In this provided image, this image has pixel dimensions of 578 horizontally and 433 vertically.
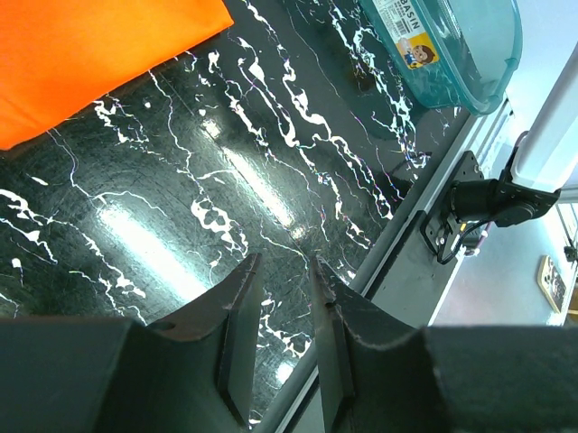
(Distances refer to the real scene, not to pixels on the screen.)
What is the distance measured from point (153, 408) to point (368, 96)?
1.555 ft

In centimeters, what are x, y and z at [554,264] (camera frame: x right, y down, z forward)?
(60.6, 10.3, 80.0)

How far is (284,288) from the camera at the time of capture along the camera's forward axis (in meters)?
0.372

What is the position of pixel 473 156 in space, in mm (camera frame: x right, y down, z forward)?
(315, -109, 601)

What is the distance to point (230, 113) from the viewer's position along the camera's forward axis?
343mm

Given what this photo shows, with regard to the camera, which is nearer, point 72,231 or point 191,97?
point 72,231

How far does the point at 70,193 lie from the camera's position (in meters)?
0.262

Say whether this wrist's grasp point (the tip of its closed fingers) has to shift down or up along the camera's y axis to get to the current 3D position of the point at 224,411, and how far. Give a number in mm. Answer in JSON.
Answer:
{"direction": "down", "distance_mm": 19}

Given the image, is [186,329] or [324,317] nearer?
[186,329]

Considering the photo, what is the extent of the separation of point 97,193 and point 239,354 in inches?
9.42

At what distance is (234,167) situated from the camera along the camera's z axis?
34.3 centimetres

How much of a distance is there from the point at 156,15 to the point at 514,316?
0.771 metres

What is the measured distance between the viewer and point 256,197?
35.6 centimetres

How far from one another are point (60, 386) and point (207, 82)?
0.338 m

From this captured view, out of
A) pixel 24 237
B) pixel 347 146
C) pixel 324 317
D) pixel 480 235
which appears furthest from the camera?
pixel 480 235

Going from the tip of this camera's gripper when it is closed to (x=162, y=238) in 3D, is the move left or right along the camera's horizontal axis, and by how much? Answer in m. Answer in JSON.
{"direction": "left", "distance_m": 0.108}

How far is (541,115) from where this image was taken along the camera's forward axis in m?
0.367

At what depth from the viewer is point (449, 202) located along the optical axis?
1.777 feet

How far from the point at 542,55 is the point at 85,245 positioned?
779 mm

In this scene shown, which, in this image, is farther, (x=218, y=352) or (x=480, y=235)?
(x=480, y=235)

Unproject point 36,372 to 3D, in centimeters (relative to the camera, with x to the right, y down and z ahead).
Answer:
(-2.2, 1.3, 3.0)

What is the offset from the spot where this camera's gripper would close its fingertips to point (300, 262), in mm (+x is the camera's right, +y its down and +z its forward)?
(13, 27, 237)

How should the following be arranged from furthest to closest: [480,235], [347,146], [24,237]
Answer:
[480,235] → [347,146] → [24,237]

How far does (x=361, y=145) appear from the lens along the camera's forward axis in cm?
45.1

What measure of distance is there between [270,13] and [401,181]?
27.4 centimetres

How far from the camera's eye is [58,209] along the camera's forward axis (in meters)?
0.257

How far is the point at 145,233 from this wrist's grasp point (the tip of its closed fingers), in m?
0.186
